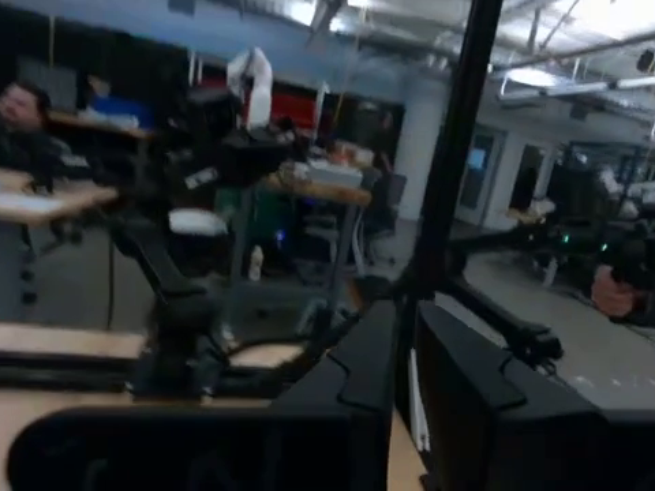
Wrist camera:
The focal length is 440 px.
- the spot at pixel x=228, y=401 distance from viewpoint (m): 0.70
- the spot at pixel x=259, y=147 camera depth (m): 0.54
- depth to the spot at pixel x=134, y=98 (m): 4.38
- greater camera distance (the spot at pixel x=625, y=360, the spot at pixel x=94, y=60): spot at pixel x=94, y=60
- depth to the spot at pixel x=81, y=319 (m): 2.65
